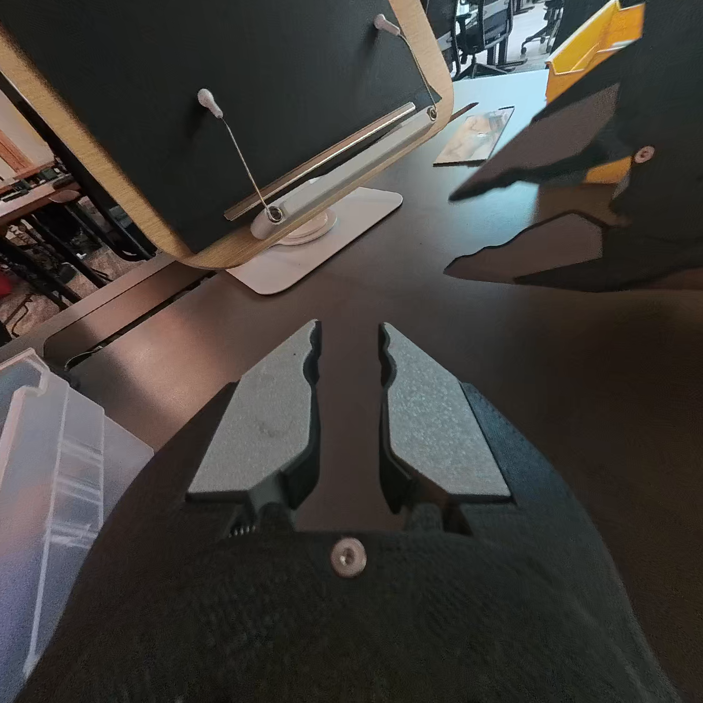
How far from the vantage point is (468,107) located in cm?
54.4

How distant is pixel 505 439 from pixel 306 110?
0.284m

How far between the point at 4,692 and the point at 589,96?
293 mm

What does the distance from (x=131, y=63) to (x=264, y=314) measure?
0.631ft

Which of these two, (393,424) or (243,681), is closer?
(243,681)

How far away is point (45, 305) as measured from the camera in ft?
8.317

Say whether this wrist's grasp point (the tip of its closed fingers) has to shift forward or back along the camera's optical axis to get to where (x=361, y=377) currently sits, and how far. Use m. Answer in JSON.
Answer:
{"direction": "forward", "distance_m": 0.067}

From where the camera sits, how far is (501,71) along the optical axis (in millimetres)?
3103

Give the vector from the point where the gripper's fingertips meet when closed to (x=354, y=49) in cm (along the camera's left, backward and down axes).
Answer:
(-0.3, -10.5, -24.9)

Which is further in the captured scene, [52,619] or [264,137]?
[264,137]

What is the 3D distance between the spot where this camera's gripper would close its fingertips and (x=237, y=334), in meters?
0.179

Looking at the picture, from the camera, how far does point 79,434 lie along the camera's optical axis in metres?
0.159

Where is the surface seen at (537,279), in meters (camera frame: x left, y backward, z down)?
(-0.098, -0.155, -0.038)

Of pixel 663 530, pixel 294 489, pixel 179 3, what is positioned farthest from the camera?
pixel 179 3

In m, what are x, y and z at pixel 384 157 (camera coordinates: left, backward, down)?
(-0.029, -0.259, -0.170)

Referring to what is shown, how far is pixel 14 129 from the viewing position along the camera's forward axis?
304.9 cm

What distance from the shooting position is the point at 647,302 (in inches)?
7.73

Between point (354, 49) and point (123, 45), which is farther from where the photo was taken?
point (354, 49)

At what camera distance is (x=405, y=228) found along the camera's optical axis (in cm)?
33.4

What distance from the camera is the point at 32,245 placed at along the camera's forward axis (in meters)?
2.649

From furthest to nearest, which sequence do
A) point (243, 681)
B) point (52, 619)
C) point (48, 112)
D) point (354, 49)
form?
point (354, 49), point (48, 112), point (52, 619), point (243, 681)

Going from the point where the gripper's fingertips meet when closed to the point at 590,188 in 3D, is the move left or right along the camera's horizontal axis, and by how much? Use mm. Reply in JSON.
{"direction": "right", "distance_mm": 236}

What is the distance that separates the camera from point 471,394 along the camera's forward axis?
0.090 metres

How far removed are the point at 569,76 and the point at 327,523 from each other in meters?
0.383

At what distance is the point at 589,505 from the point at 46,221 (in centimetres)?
380.4

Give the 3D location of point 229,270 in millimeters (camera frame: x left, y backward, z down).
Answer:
(156, -376, -103)

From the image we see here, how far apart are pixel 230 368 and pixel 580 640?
263mm
